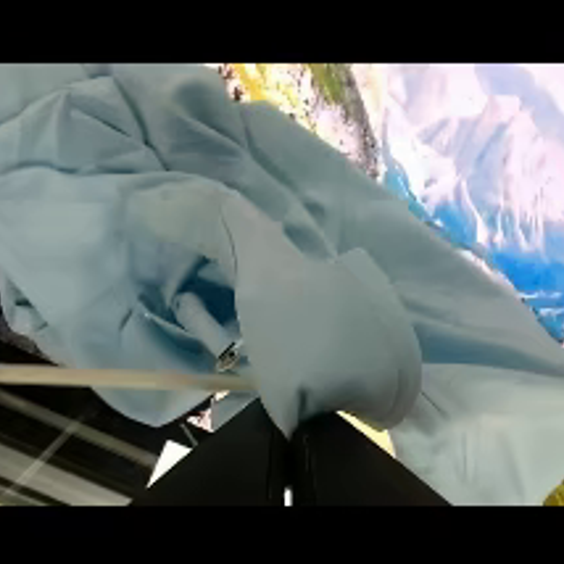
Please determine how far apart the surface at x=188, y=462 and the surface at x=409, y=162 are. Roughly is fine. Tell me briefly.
It comes to 508 millimetres.
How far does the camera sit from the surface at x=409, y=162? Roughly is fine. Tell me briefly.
That's 584 millimetres.
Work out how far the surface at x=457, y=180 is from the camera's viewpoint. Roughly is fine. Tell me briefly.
It's 591 millimetres away.
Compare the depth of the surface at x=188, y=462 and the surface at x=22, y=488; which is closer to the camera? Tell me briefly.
Pretty sure it's the surface at x=188, y=462.
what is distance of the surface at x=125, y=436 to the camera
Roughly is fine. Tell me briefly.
Roughly 542 millimetres from the viewpoint.
